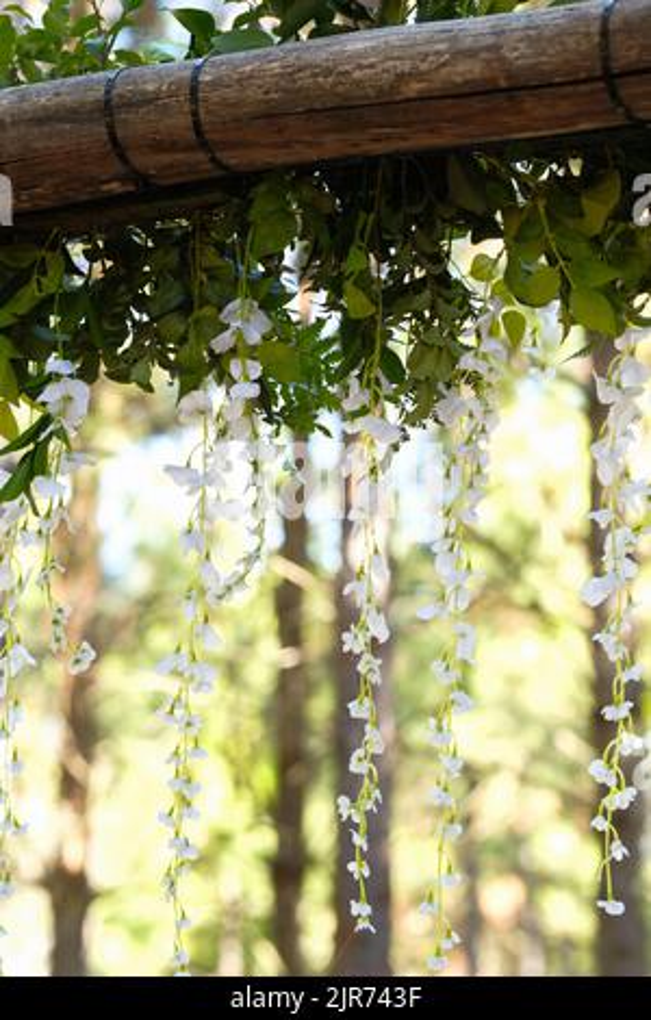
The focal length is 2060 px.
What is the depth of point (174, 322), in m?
2.142
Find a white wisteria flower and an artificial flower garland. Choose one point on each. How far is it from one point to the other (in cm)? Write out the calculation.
White wisteria flower: at (456, 591), depth: about 216.7 cm
Artificial flower garland: at (211, 584), depth: about 213.5 cm
Gap in the image plane: about 25.6 cm
Depth gap = 216.7 - 213.5 = 3.2 cm
Straight-line distance = sqrt(gap in the image plane^2 + depth gap^2) = sqrt(25.6^2 + 3.2^2) = 25.8 cm
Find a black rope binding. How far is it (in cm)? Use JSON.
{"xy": [113, 131], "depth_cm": 201.7}
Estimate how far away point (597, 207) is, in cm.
199.4
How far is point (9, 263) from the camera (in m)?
2.154
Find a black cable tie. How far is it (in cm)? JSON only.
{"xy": [198, 118], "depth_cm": 198.2}
